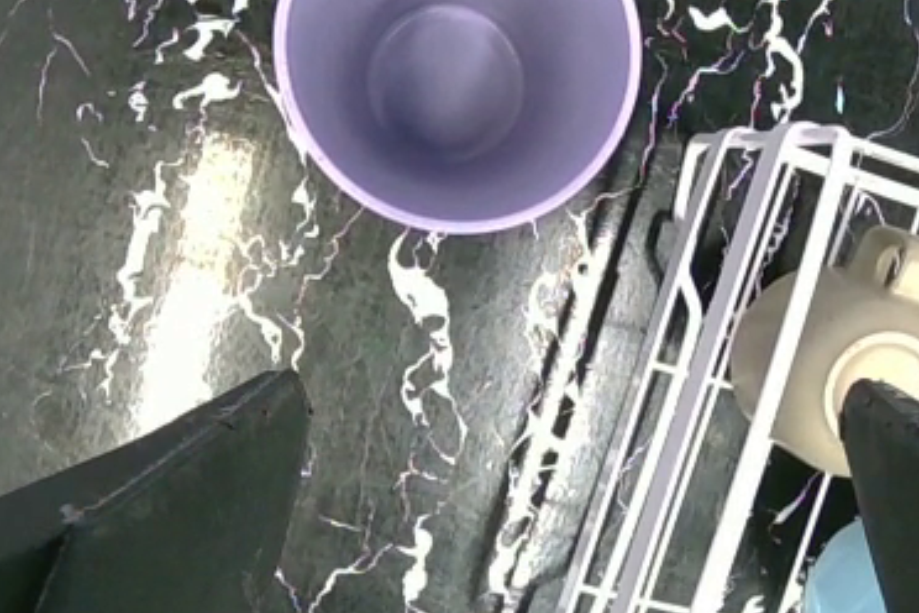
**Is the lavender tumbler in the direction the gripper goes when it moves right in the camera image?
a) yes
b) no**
b) no

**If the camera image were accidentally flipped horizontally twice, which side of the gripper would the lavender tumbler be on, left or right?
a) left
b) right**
a) left

